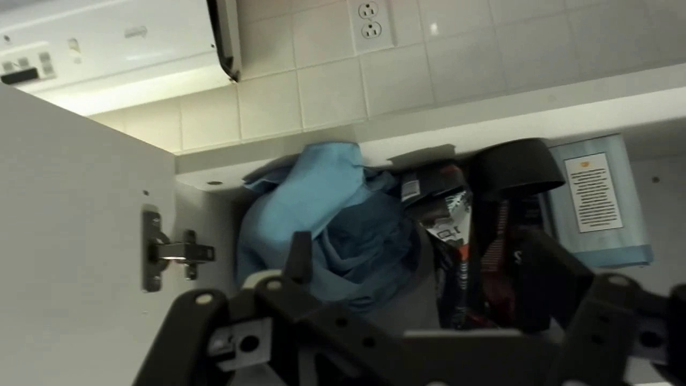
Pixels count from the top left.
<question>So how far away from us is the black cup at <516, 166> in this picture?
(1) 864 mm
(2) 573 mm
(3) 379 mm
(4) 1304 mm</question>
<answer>3</answer>
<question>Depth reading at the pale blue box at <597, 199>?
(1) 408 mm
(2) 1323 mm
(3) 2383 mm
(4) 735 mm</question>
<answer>1</answer>
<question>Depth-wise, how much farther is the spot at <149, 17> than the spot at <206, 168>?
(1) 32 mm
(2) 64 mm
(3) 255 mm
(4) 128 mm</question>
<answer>3</answer>
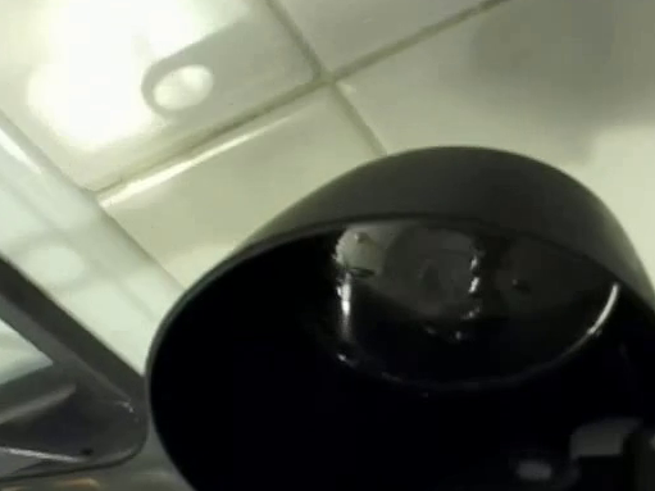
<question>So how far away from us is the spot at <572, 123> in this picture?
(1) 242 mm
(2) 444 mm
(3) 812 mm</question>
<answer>1</answer>
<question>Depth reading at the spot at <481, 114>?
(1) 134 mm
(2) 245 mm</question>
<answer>2</answer>
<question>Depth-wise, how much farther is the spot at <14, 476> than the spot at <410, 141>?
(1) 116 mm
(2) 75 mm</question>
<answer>1</answer>
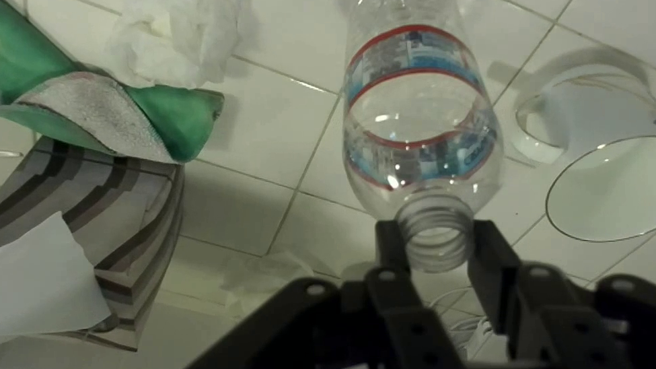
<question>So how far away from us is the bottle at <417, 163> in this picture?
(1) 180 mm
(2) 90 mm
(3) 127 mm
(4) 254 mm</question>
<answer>1</answer>
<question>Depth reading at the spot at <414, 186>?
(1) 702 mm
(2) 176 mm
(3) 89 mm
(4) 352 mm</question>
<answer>2</answer>
